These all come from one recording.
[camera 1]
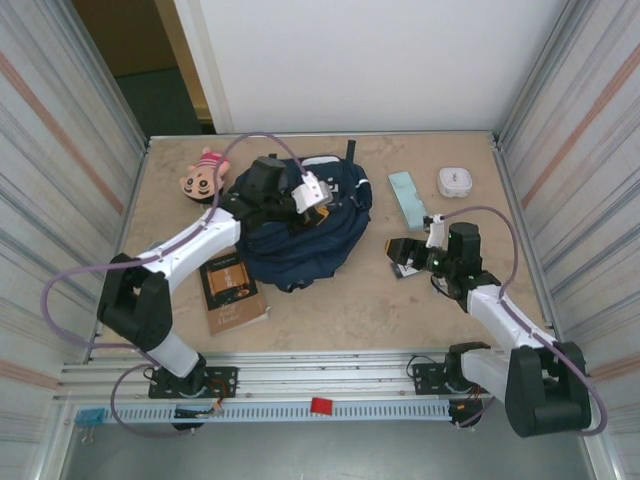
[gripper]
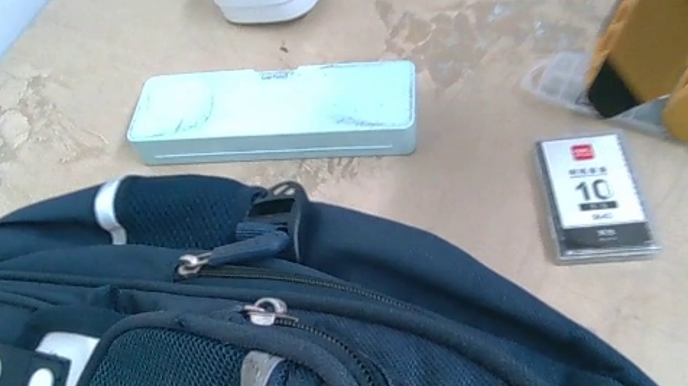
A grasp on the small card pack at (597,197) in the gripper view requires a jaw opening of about 54 mm.
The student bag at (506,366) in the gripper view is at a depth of 124 mm.
